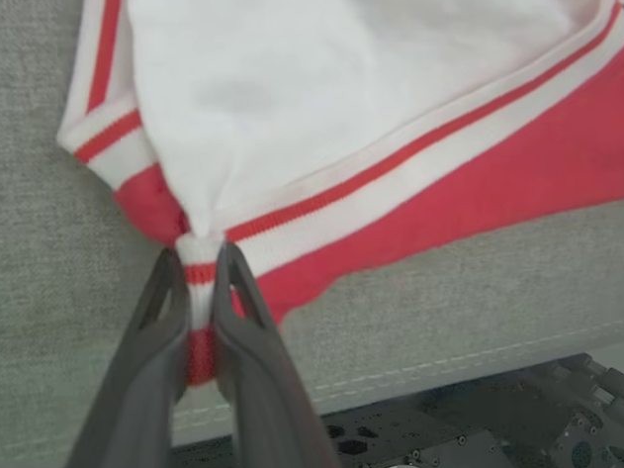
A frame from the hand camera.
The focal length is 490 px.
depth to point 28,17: 9.3 centimeters
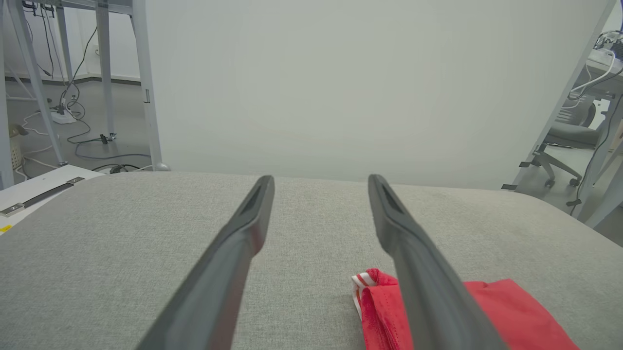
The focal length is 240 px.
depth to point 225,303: 6.0 centimeters
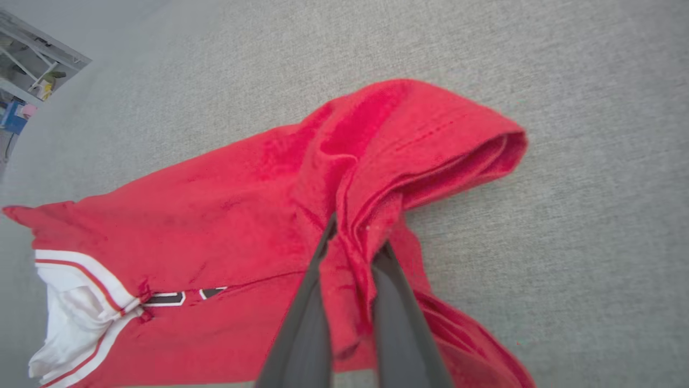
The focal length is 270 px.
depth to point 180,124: 22.4 centimeters
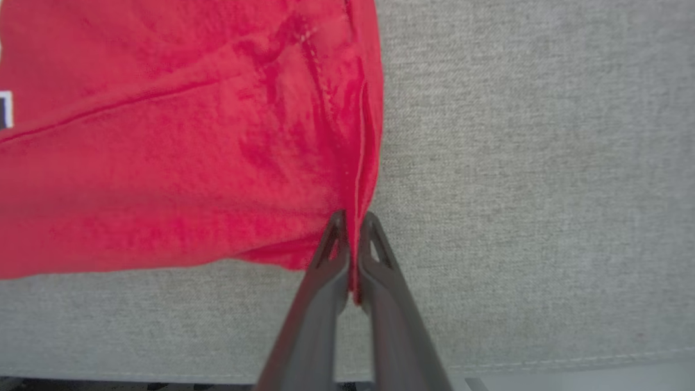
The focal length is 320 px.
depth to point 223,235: 11.5 centimeters
